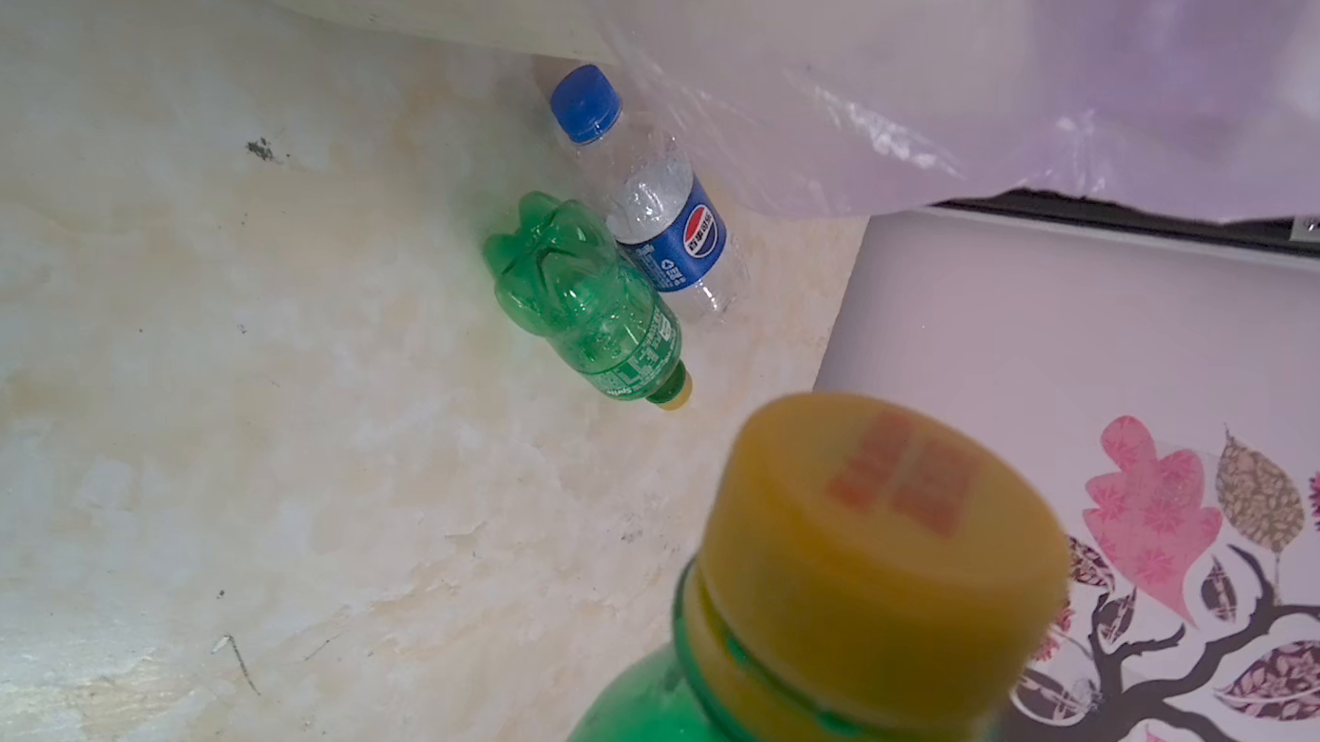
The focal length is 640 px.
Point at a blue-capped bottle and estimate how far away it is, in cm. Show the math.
Pixel: (647, 193)
Edge pixels: (573, 72), (721, 314)
Apparent size = sqrt((721 - 573)^2 + (314 - 72)^2) = 284 px
Physical size ≈ 15.2 cm
Distance = focal length * physical size / apparent size = 640 * 15.2 / 284 = 34.3 cm
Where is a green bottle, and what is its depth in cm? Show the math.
Pixel: (578, 296)
Edge pixels: (555, 349), (635, 268)
Apparent size = sqrt((635 - 555)^2 + (349 - 268)^2) = 114 px
Physical size ≈ 5.5 cm
Distance = focal length * physical size / apparent size = 640 * 5.5 / 114 = 30.9 cm
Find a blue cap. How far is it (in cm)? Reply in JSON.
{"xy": [584, 102], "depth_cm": 30.1}
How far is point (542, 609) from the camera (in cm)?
42.6
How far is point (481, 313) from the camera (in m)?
0.32
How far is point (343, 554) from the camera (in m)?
0.29
